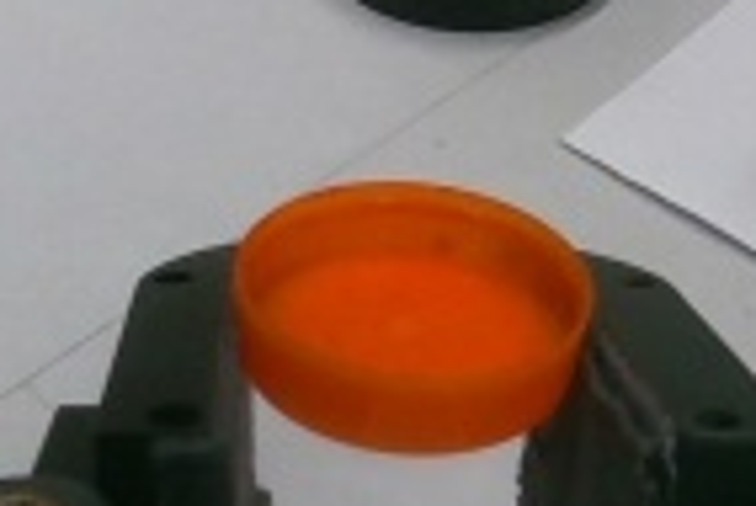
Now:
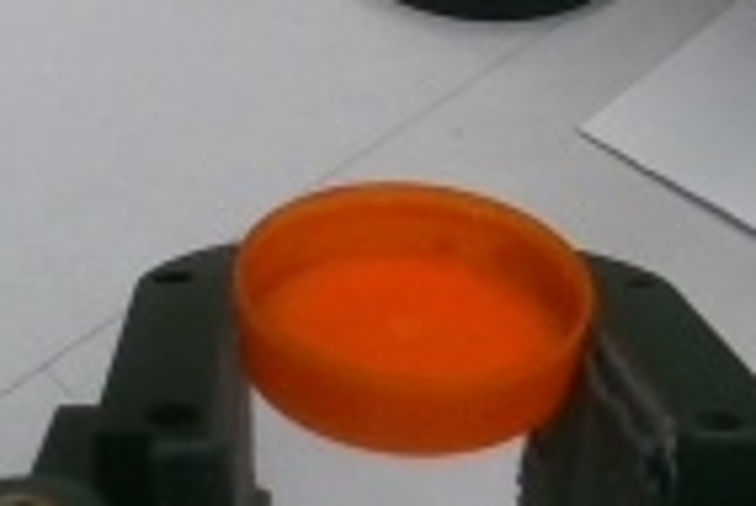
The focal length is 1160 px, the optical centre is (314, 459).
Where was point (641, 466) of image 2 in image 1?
on the gripper
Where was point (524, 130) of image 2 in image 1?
[507, 141]
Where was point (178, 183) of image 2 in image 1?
[161, 197]
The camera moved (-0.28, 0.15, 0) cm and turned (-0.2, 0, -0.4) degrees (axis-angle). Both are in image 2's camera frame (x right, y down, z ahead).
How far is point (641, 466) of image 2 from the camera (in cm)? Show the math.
Same point in image 1: it moves with the camera, so can't triangulate
Depth ≈ 8.8 cm
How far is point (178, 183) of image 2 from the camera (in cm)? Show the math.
Same point in image 1: (161, 197)
Lens distortion: small
Without the rotation = (161, 197) rotated by (0.2, 0, 0.4) degrees = (163, 192)
Parallax in x = 163 - 178 = -15 px
Pixels from centre = 163 - 314 = -151 px
Depth = (focal length · move right - pixels from centre · move ahead) / parallax = (1160 · (-0.28) - (-151) · 0) / (-15) = (-324.8 - 0) / (-15) = -324.8 / (-15) = 21.7 cm
